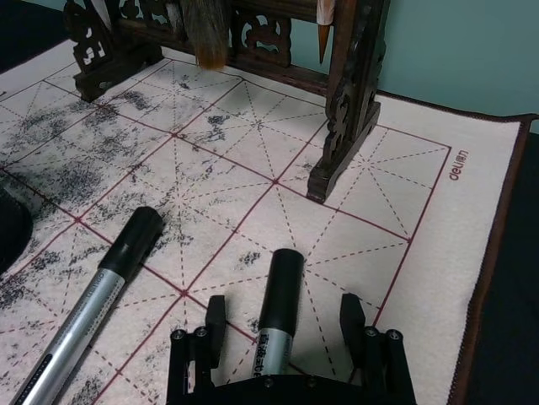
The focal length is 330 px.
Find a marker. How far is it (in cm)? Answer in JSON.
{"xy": [42, 387], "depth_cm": 15.0}
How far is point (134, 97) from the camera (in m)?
0.319
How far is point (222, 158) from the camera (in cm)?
25.9
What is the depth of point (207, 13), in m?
0.200
